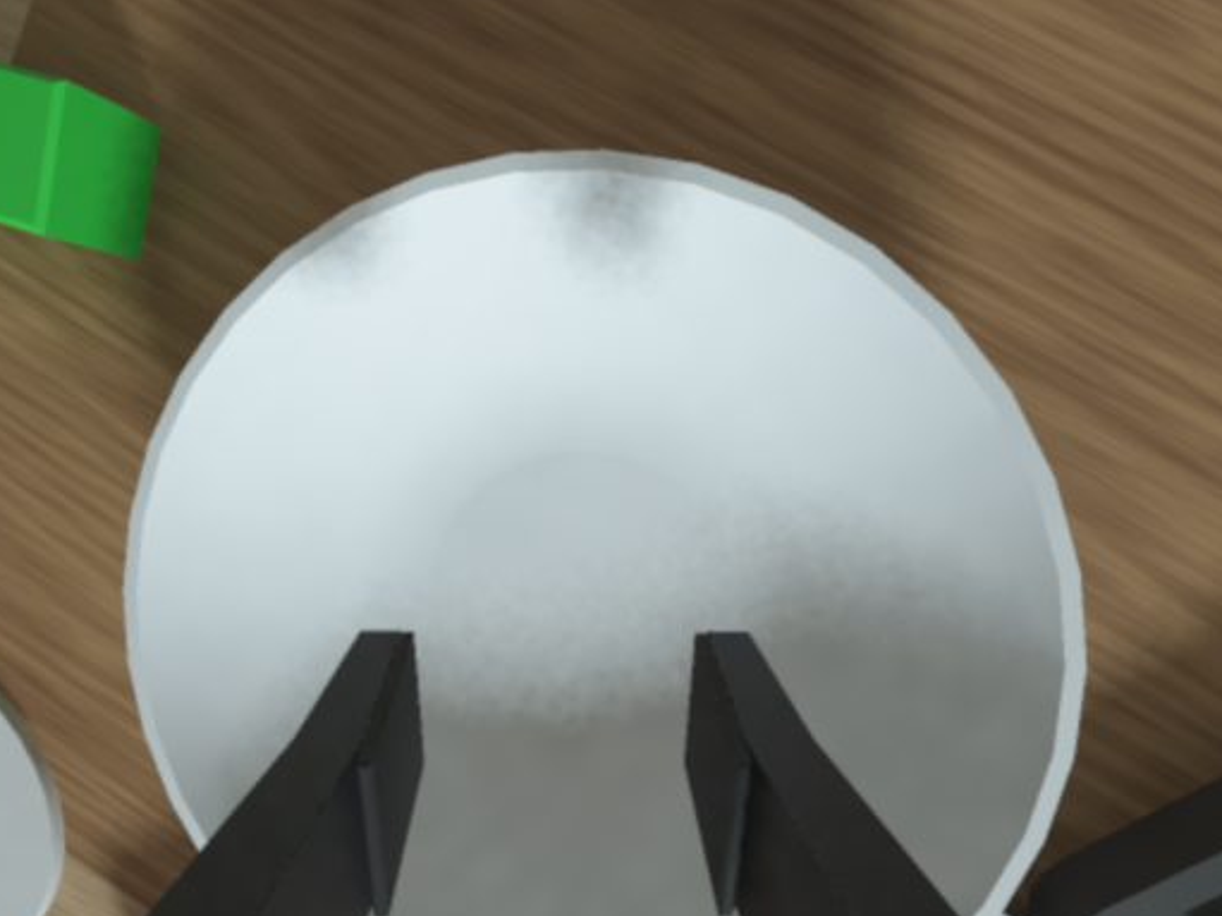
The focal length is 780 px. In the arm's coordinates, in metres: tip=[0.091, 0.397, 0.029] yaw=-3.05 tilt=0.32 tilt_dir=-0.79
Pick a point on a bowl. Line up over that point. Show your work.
Bowl: pixel (560, 563)
Where the gripper would land: (613, 592)
Offset right in the picture ≈ -0.012 m
Offset up in the picture ≈ 0.006 m
Picture right, in the arm's axes = (cos(yaw), sin(yaw)) = (cos(-3.05), sin(-3.05)) = (-0.996, -0.091)
Picture up, in the arm's axes = (-sin(yaw), cos(yaw)) = (0.091, -0.996)
Move = offset right · picture right + offset up · picture up = -0.012 · (-0.996, -0.091) + 0.006 · (0.091, -0.996) = (0.012, -0.005) m
New position = tip + move = (0.091, 0.397) + (0.012, -0.005) = (0.103, 0.392) m
Length of the move = √(0.012² + (-0.005)²) = 0.013 m
Lined up before moving (within 0.02 m)? 0.013 < 0.02, so yes
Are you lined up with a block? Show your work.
Block: pixel (20, 147)
Where the gripper would land: (613, 592)
Offset right in the picture ≈ -0.119 m
Offset up in the picture ≈ 0.093 m
Picture right, in the arm's axes = (cos(yaw), sin(yaw)) = (cos(-3.05), sin(-3.05)) = (-0.996, -0.091)
Picture up, in the arm's axes = (-sin(yaw), cos(yaw)) = (0.091, -0.996)
Move = offset right · picture right + offset up · picture up = -0.119 · (-0.996, -0.091) + 0.093 · (0.091, -0.996) = (0.127, -0.082) m
New position = tip + move = (0.091, 0.397) + (0.127, -0.082) = (0.218, 0.315) m
Length of the move = √(0.127² + (-0.082)²) = 0.151 m
Lined up (within 0.02 m)? 0.151 ≥ 0.02, so no
